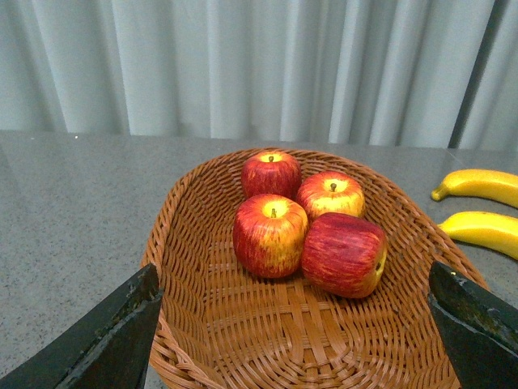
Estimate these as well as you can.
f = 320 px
How far off is the apple at 344,254 from the hand's fingertips?
=> About 15.3 centimeters
How far forward of the tool tip is the long yellow banana at 490,230, along the tool axis?
=> About 20.7 centimeters
Lateral shift needed to align the end effector with the long yellow banana at 490,230?
=> Right by 24.4 centimeters
